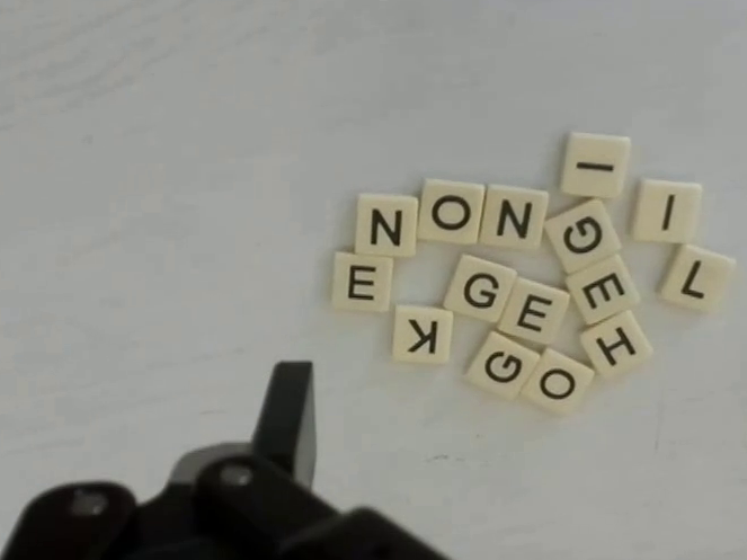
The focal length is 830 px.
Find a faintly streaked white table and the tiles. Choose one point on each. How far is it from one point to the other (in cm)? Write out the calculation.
Faintly streaked white table: pixel (53, 156), depth ≈ 25.3 cm
Tiles: pixel (481, 287), depth ≈ 26.2 cm
Gap across the image ≈ 13.8 cm
Depth gap = 26.2 - 25.3 = 0.9 cm
Distance = √(gap across the image² + depth gap²) = √(13.8² + 0.9²) = 13.8 cm
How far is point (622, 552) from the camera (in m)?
0.30
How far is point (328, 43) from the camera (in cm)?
24.1
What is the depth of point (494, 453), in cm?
28.5
